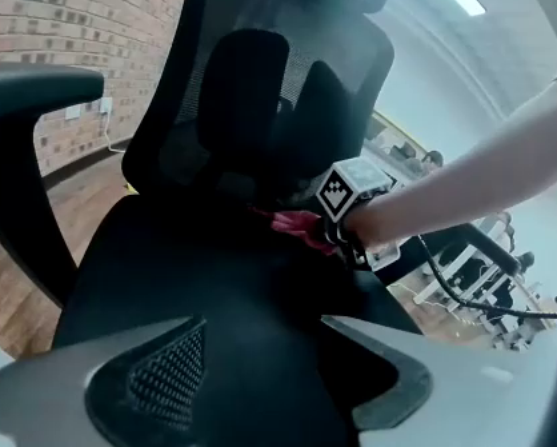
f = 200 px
- Euclidean point x=213, y=304–the chair seat seen at x=180, y=288 (inches): 1.6
- closest between point x=213, y=304 and point x=411, y=115: point x=213, y=304
- distance between point x=280, y=343 and point x=101, y=286 (inches): 7.7
- distance from camera to the chair seat seen at x=180, y=288 (inches): 7.8
